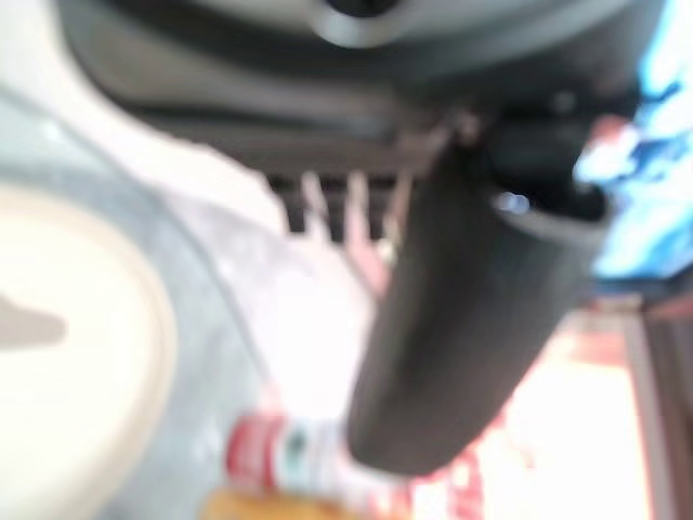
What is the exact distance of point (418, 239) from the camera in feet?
0.197

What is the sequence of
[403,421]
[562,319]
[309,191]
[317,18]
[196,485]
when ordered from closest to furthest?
[317,18], [562,319], [403,421], [309,191], [196,485]

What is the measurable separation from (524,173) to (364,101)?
0.084 feet

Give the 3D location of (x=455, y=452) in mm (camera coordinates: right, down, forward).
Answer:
(30, 57, 105)

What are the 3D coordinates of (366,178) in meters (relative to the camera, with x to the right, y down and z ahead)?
(0.001, -0.029, 0.101)

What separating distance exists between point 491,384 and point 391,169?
52 mm

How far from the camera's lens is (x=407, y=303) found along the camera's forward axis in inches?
2.59

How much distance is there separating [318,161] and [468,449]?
3.88 inches

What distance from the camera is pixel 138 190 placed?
20.6 centimetres

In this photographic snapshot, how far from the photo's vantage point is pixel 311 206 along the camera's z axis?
0.144 meters

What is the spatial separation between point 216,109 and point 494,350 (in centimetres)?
6.4

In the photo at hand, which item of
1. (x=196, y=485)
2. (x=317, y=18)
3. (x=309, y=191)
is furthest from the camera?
(x=196, y=485)

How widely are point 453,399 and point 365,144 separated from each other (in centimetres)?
6.0

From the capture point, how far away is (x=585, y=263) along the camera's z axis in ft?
0.161

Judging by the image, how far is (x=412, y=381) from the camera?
76 millimetres

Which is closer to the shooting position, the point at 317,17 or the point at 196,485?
the point at 317,17

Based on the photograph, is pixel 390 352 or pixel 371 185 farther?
pixel 371 185

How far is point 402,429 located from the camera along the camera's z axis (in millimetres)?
94

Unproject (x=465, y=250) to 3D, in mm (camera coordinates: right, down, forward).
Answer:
(16, -4, 52)

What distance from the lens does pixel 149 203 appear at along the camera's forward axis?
214 mm

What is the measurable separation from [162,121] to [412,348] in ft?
0.204

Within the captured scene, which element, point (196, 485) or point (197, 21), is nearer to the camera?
point (197, 21)

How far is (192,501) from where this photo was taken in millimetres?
238
